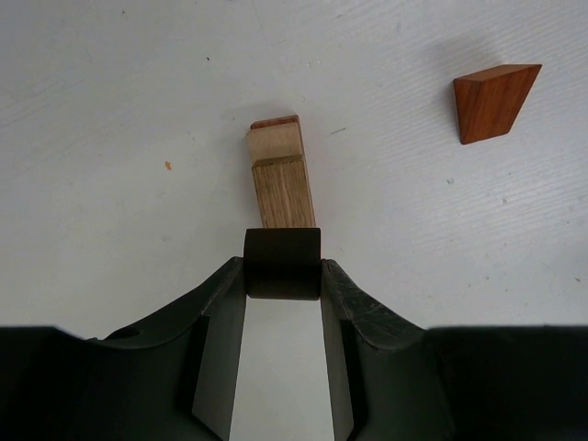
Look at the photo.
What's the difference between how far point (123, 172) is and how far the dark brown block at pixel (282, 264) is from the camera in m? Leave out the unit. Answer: 0.115
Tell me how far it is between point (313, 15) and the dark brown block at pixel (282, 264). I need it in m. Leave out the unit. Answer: 0.153
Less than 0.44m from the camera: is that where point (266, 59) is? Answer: yep
